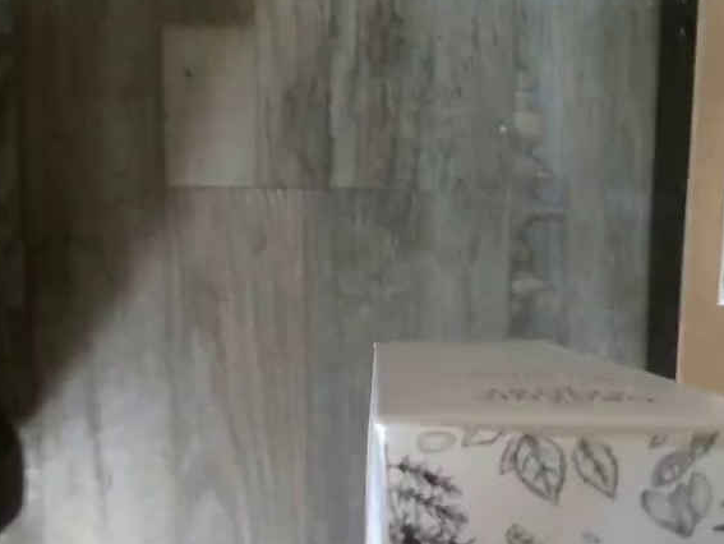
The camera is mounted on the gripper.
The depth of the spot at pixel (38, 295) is 54.3 centimetres.
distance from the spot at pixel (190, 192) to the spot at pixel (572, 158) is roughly 26.2 centimetres
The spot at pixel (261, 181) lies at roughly 53.3 centimetres from the camera.
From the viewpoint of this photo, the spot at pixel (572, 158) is 52.7 centimetres away.
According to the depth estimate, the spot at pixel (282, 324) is 54.0 centimetres from the camera.
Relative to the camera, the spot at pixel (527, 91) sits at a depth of 52.5 centimetres.
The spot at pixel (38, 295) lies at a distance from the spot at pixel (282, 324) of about 17.3 centimetres.
